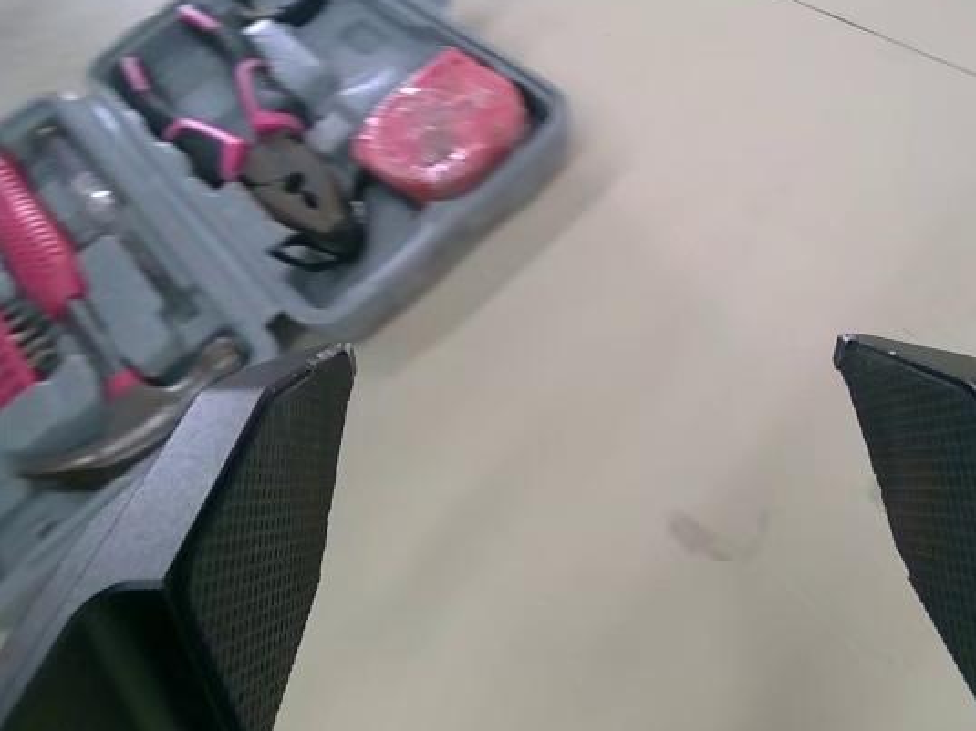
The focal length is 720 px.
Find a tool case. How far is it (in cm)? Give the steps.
Position in the image: (201, 236)
Edge pixels: (87, 293), (465, 34)
Apparent size = sqrt((465 - 87)^2 + (293 - 34)^2) = 458 px
Physical size ≈ 16.6 cm
Distance from the camera = focal length * physical size / apparent size = 720 * 16.6 / 458 = 26.1 cm
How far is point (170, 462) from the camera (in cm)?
6.6
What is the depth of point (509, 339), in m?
0.225
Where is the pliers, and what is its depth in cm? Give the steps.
Position in the image: (294, 185)
Edge pixels: (210, 183), (298, 104)
Apparent size = sqrt((298 - 210)^2 + (183 - 104)^2) = 118 px
Physical size ≈ 4.5 cm
Distance from the camera = focal length * physical size / apparent size = 720 * 4.5 / 118 = 27.5 cm
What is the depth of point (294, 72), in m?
0.287
